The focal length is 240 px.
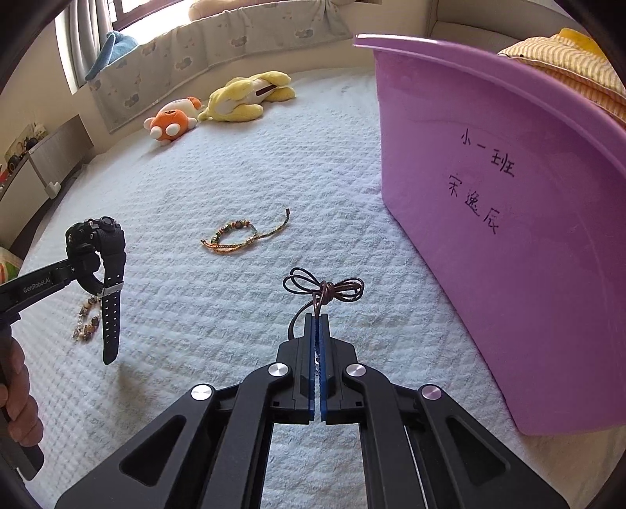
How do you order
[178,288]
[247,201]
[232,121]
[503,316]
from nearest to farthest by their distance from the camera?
1. [503,316]
2. [178,288]
3. [247,201]
4. [232,121]

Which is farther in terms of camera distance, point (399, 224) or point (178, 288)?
point (399, 224)

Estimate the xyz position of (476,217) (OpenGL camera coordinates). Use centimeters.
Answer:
(9.4, 2.9, -11.5)

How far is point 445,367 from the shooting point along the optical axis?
152 millimetres

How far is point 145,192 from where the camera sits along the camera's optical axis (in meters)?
0.343

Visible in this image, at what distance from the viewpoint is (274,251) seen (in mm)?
230

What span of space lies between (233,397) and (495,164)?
0.492 ft

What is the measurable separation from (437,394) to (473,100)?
0.127 meters

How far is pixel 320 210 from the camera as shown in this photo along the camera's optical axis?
0.258 meters

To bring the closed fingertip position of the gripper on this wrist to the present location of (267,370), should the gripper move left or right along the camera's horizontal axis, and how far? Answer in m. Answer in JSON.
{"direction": "left", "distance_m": 0.018}

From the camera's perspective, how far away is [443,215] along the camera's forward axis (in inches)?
5.87

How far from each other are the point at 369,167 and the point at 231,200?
0.189 meters

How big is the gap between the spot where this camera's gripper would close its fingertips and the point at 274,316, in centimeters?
7.0

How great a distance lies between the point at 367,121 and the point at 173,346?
478mm

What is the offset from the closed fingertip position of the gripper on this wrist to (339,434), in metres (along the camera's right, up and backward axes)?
(0.016, -0.076, -0.004)

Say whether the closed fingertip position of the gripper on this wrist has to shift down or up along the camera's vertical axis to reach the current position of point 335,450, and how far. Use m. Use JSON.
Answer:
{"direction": "down", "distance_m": 0.086}

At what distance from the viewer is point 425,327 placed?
0.172m

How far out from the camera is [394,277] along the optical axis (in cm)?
20.1

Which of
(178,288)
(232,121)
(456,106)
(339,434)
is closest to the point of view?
(456,106)

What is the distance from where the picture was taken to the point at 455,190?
4.94 inches

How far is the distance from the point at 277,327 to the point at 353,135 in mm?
344

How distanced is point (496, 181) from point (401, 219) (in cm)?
13.6

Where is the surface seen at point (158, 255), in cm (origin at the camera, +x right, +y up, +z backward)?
(-18.9, 1.5, -24.7)

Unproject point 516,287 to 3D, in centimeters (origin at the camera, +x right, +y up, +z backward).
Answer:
(11.0, -1.1, -9.7)

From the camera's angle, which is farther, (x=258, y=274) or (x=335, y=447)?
(x=258, y=274)

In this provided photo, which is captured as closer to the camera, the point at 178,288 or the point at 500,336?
the point at 500,336

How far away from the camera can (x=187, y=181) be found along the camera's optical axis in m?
0.336
